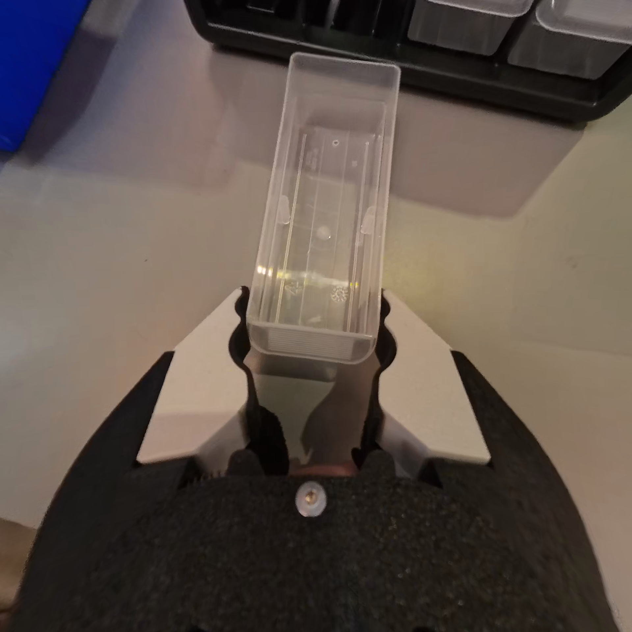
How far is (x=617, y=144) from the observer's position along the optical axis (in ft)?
0.560

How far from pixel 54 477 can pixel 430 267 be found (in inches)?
9.16

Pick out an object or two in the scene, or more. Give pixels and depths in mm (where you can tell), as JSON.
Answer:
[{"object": "clear empty drawer", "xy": [328, 191]}, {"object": "blue bin", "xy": [31, 68], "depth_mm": 165}, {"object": "pale table", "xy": [119, 239], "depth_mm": 160}]

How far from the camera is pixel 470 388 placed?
3.01 inches

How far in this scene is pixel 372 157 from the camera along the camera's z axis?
0.168 m

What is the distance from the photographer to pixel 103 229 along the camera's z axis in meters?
0.161

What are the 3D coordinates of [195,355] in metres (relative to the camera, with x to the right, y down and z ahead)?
(-0.040, 0.013, 0.088)

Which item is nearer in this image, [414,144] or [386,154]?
[386,154]

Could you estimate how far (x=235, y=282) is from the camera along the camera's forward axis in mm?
156

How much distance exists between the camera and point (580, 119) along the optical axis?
16.3cm

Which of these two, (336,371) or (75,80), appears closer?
(336,371)

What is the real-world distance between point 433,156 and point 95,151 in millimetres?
218

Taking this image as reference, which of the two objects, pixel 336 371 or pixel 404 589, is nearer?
pixel 404 589

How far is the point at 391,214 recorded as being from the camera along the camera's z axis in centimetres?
16.3

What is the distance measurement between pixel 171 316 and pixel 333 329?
0.093 metres

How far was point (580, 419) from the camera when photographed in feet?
0.462

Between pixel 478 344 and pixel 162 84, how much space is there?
263mm

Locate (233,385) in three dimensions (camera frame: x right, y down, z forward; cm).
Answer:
(-2.4, 2.0, 7.8)
